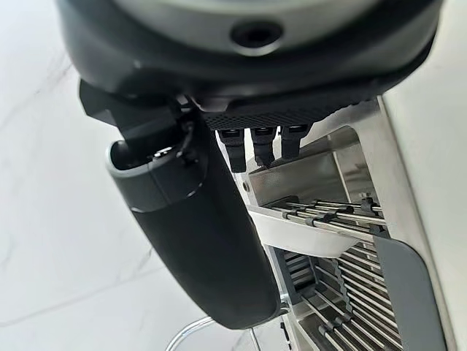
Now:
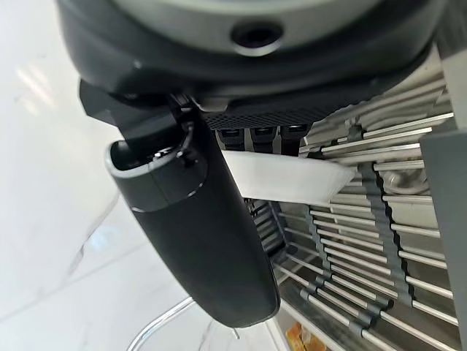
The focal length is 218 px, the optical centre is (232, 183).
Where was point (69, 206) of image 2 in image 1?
hidden
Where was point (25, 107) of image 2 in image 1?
hidden
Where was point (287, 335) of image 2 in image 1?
out of view
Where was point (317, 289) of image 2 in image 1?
[334, 329]
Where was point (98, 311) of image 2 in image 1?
[154, 303]
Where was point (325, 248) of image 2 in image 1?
[347, 292]
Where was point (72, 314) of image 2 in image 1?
[137, 301]
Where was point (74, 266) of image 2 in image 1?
[144, 264]
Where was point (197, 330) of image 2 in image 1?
[227, 340]
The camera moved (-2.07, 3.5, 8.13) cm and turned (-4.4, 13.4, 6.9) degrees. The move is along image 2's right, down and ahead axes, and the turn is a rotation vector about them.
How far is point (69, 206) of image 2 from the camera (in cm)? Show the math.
Same point in image 1: hidden, so can't triangulate
Depth by eye ≈ 37.1 cm
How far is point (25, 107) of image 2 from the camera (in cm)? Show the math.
Same point in image 1: hidden, so can't triangulate
Depth by eye ≈ 34.8 cm
